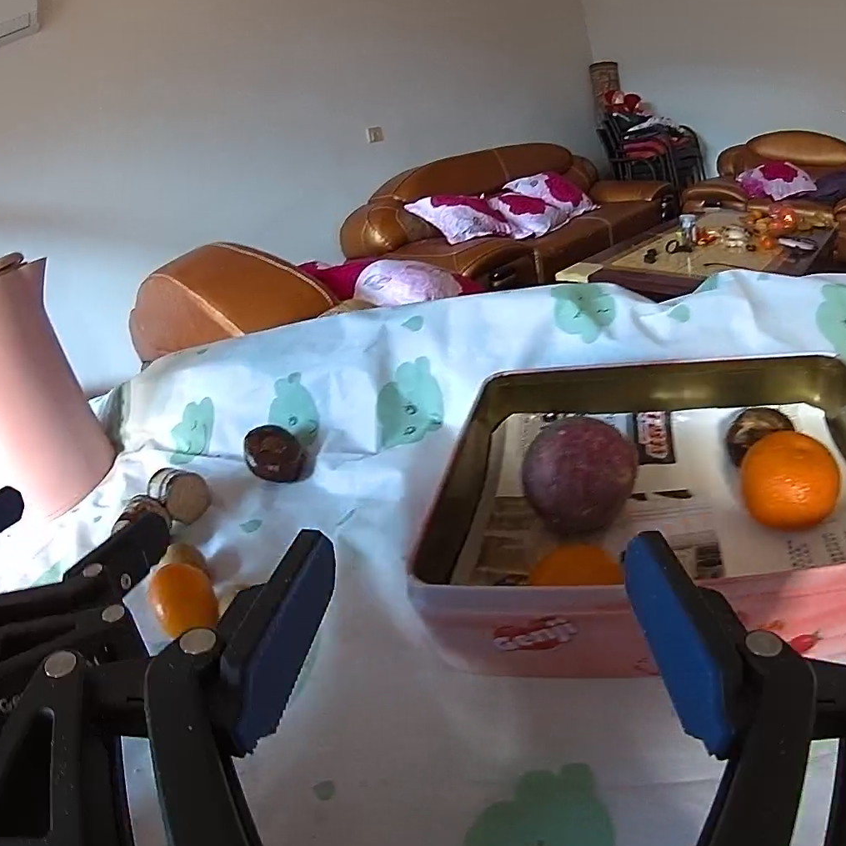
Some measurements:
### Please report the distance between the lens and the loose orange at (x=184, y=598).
It's 19.5 centimeters away.

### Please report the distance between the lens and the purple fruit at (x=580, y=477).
It's 20.0 centimeters away.

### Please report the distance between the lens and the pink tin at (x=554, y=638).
It's 15.1 centimeters away.

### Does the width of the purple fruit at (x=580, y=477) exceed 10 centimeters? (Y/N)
N.

